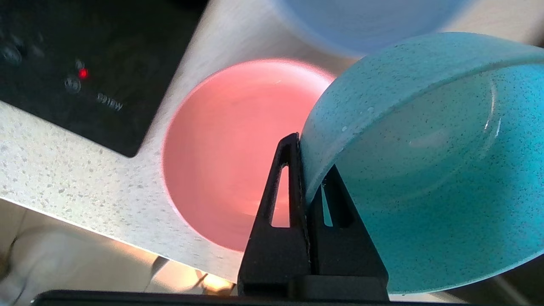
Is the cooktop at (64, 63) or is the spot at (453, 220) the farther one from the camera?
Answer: The cooktop at (64, 63)
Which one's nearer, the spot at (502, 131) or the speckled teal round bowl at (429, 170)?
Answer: The spot at (502, 131)
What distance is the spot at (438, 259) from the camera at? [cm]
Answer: 16.8 centimetres
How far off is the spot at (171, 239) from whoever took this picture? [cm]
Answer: 31.5 centimetres
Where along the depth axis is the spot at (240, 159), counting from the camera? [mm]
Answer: 282 millimetres
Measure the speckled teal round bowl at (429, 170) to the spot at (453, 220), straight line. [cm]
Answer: 3.4 centimetres
